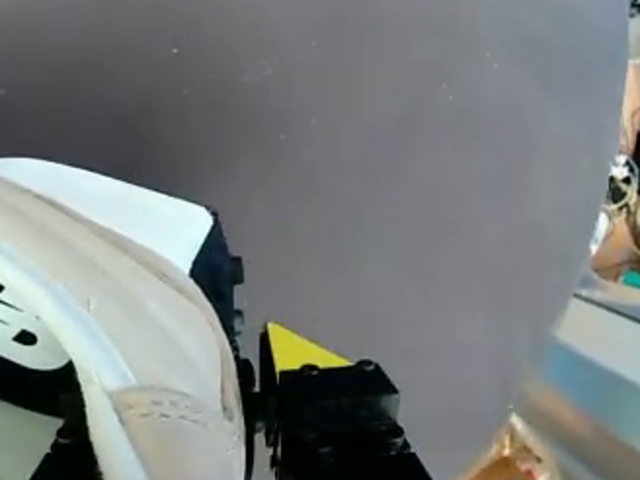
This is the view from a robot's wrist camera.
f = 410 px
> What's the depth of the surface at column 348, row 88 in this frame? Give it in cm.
It's about 22.7 centimeters away.
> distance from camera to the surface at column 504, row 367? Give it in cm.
The surface at column 504, row 367 sits about 32.7 centimeters away.
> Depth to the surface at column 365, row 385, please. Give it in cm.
The camera is 8.8 centimeters from the surface at column 365, row 385.
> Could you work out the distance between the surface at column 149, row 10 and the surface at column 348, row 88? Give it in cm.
Estimated: 12.1 centimeters.
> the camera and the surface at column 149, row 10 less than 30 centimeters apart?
yes
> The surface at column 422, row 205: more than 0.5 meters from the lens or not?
no
